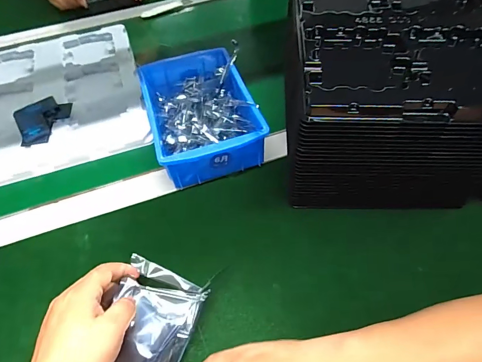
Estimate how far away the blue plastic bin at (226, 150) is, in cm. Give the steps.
Edge pixels: (188, 53), (221, 177)
Physical span: about 17.5 cm
Span in pixels = sqrt((221 - 188)^2 + (177 - 53)^2) = 128 px
Focal length: about 340 px
Depth = focal length * physical span / span in pixels = 340 * 17.5 / 128 = 46.5 cm
